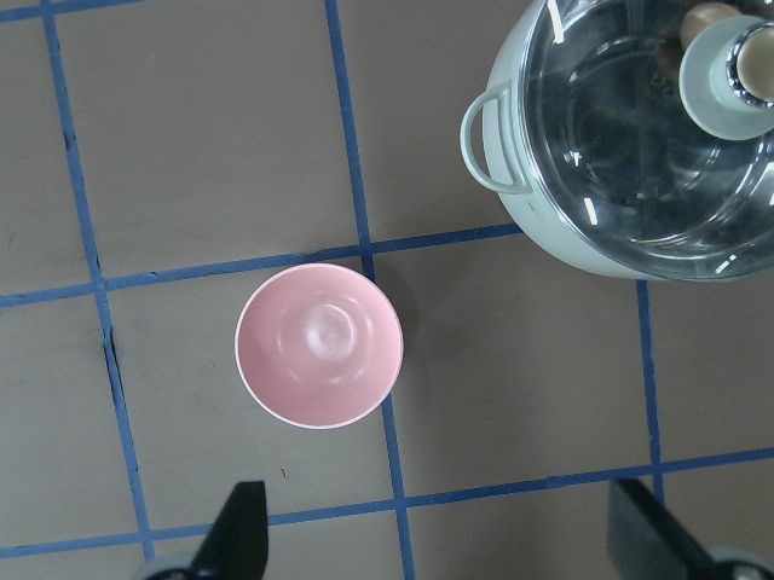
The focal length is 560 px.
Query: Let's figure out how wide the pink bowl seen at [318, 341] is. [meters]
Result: Probably around 0.134 meters.
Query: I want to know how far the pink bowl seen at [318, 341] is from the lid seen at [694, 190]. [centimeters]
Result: Straight line: 32.7 centimeters.
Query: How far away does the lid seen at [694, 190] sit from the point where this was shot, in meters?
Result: About 0.426 meters.
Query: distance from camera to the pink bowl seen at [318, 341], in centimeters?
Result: 49.6 centimeters from the camera.
